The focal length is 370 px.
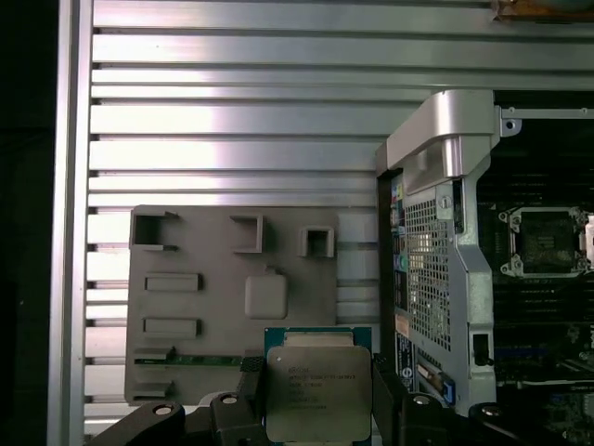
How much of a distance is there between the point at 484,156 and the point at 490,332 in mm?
113

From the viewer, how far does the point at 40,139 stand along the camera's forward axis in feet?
3.976

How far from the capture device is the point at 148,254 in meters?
0.387

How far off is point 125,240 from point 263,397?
0.307 meters

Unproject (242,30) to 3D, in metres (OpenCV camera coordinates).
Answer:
(-0.059, -0.221, 0.411)

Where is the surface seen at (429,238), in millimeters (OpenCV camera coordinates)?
(107, 9, 292)

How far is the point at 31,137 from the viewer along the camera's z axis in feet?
3.971

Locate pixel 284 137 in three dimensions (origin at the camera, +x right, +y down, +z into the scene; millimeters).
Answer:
(-12, -98, 406)

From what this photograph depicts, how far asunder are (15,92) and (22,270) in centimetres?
59.2

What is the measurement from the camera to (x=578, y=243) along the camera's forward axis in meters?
0.386

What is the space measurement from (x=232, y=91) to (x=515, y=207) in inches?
13.00

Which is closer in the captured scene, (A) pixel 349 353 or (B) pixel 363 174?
(A) pixel 349 353

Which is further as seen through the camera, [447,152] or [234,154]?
[234,154]

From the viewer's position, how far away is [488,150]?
0.239m

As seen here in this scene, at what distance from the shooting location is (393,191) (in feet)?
1.249

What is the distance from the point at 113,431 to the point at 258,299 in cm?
15.9

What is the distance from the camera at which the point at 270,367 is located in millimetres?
148

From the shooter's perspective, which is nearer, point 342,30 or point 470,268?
point 470,268

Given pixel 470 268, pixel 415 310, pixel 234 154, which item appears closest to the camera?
pixel 470 268

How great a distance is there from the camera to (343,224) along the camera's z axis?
0.403 m

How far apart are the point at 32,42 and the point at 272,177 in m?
1.313

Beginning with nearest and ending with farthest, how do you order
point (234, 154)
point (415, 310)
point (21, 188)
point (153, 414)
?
1. point (153, 414)
2. point (415, 310)
3. point (234, 154)
4. point (21, 188)

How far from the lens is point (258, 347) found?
384mm
